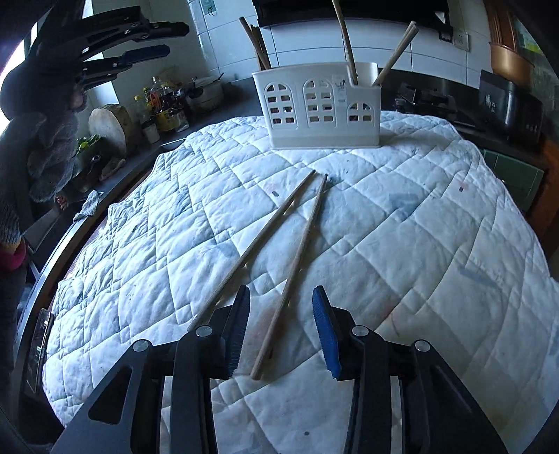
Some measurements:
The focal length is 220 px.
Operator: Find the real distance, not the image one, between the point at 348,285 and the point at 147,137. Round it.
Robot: approximately 100 cm
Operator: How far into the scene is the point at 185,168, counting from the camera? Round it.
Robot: approximately 39 cm
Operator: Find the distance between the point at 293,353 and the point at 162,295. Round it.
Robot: approximately 14 cm
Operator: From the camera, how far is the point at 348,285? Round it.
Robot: approximately 16 cm
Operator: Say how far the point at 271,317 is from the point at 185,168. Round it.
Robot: approximately 36 cm
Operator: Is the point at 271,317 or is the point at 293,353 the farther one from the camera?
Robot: the point at 271,317
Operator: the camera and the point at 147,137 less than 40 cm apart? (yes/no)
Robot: no
